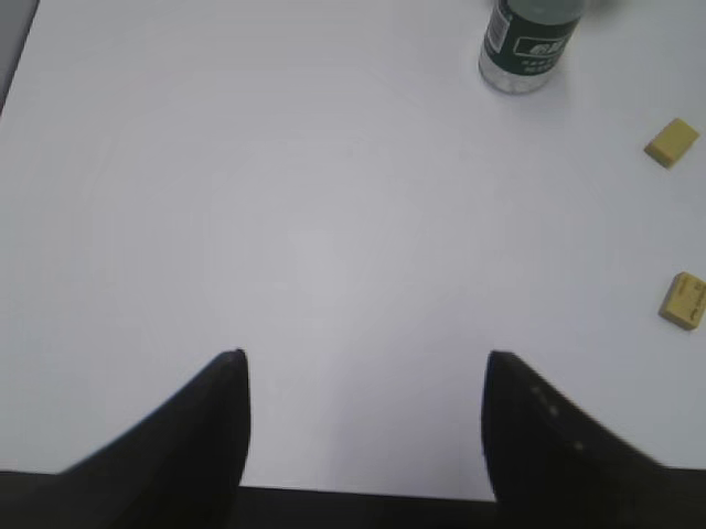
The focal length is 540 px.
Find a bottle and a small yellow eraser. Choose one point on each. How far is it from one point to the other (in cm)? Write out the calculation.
Bottle: at (527, 33), depth ~ 36.9 cm
Small yellow eraser: at (682, 308), depth ~ 35.4 cm
Gap across the image ~ 20.7 cm
Depth gap = 36.9 - 35.4 = 1.5 cm
Straight-line distance = sqrt(gap across the image**2 + depth gap**2) = sqrt(20.7**2 + 1.5**2) = 20.8 cm
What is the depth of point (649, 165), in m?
0.41
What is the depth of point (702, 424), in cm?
33.8
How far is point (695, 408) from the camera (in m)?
0.34
